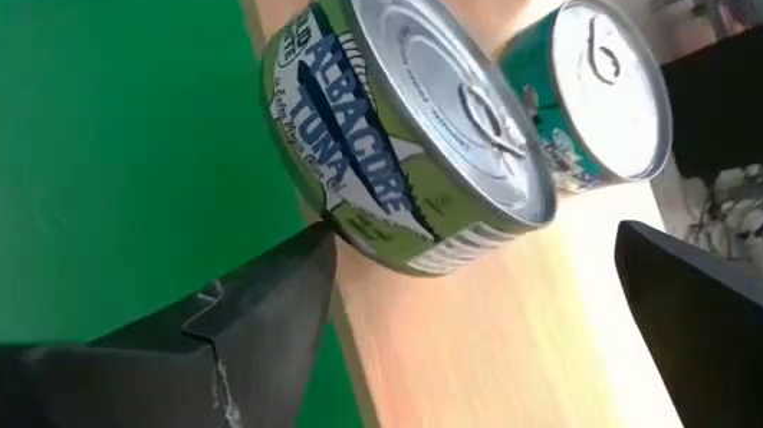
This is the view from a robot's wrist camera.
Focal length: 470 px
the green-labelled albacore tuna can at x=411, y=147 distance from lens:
9.5 centimetres.
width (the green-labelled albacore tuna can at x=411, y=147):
6.9 centimetres.
